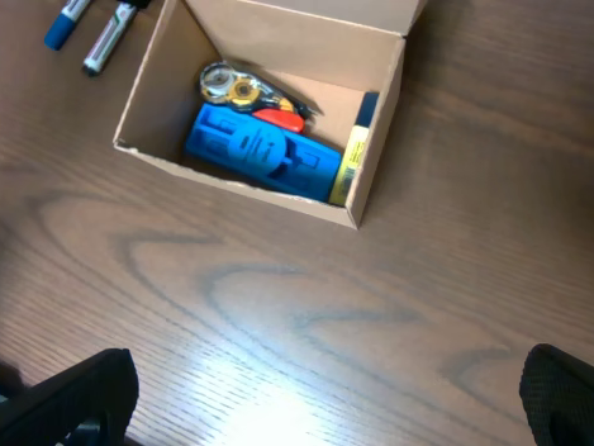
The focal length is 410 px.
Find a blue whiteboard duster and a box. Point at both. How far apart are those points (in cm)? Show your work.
Blue whiteboard duster: pixel (233, 140), depth: about 37.6 cm
Box: pixel (321, 44), depth: about 34.0 cm
Difference in the image plane: about 10.7 cm
Depth difference = 37.6 - 34.0 = 3.6 cm
Total distance = sqrt(difference in the image plane^2 + depth difference^2) = sqrt(10.7^2 + 3.6^2) = 11.3 cm
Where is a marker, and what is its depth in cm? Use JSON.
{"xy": [115, 33], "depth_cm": 43.1}
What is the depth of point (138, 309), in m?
0.395
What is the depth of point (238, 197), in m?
0.398
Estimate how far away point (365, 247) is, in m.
0.376
